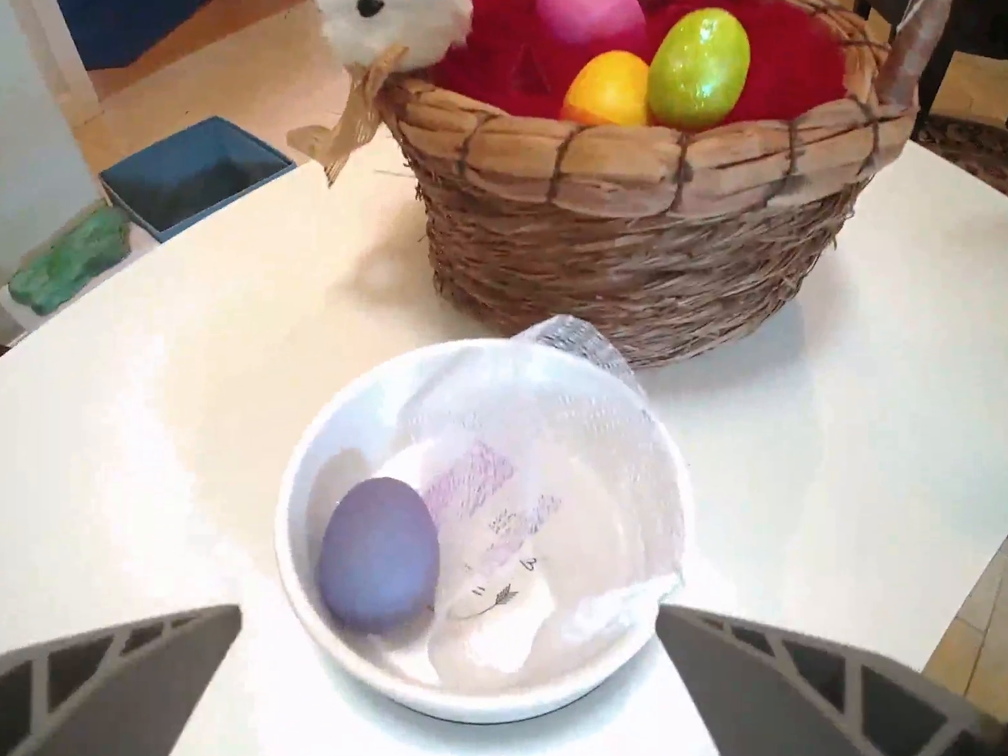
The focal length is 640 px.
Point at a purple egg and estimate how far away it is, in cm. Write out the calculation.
Pixel: (380, 550)
Edges: (368, 633), (391, 478)
Size in the image = √((391 - 368)² + (633 - 478)²) = 157 px
True size ≈ 5.3 cm
Depth = focal length · true size / size in the image = 640 · 5.3 / 157 = 21.6 cm
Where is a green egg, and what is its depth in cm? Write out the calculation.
Pixel: (700, 67)
Edges: (654, 57), (745, 80)
Size in the image = √((745 - 654)² + (80 - 57)²) = 94 px
True size ≈ 3.3 cm
Depth = focal length · true size / size in the image = 640 · 3.3 / 94 = 22.5 cm
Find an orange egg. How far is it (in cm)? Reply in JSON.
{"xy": [607, 94], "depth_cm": 23.4}
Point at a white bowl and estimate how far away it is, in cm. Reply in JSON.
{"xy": [613, 559], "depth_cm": 21.3}
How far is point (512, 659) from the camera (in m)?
0.204
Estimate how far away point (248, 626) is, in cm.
24.5
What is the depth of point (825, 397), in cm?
28.6
